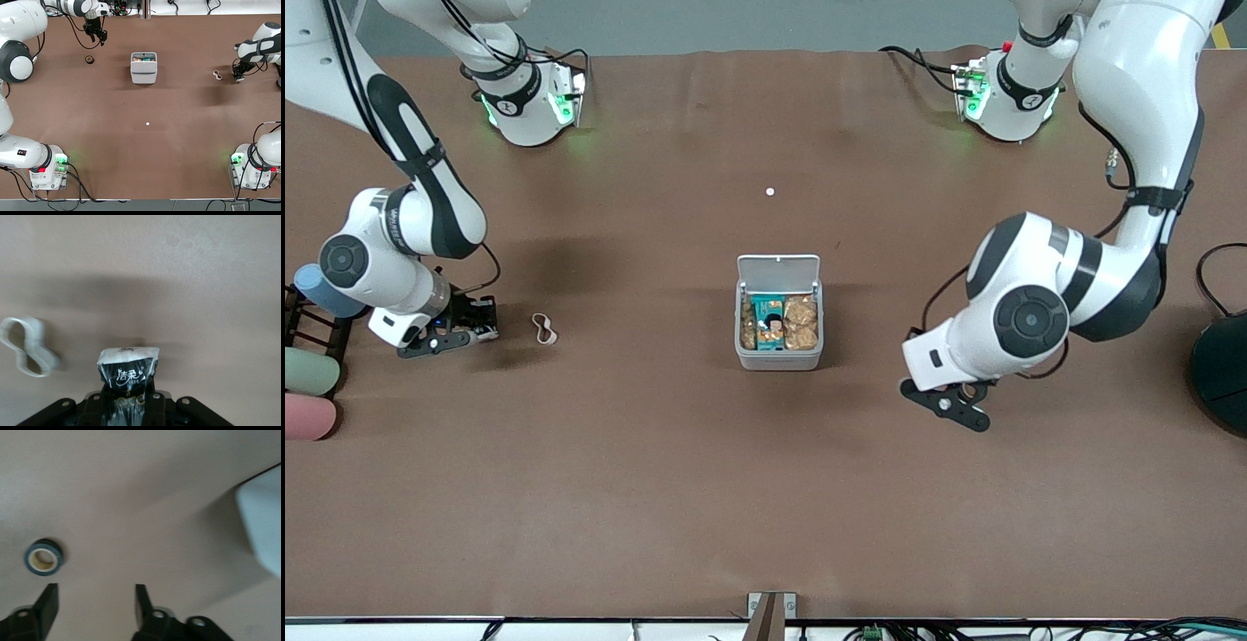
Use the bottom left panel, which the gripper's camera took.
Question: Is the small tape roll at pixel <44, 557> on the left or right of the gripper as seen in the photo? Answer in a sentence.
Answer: The lateral correction needed for the small tape roll at pixel <44, 557> is to the left.

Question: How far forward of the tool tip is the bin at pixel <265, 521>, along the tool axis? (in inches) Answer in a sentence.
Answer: Projected onto the approach axis, the distance from the fingertips to the bin at pixel <265, 521> comes to 3.9 inches.

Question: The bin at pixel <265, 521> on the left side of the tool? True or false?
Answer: false

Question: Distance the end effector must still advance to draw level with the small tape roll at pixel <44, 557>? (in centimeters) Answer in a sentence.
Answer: The forward distance from the fingertips along the tool axis to the small tape roll at pixel <44, 557> is 15.3 centimeters.

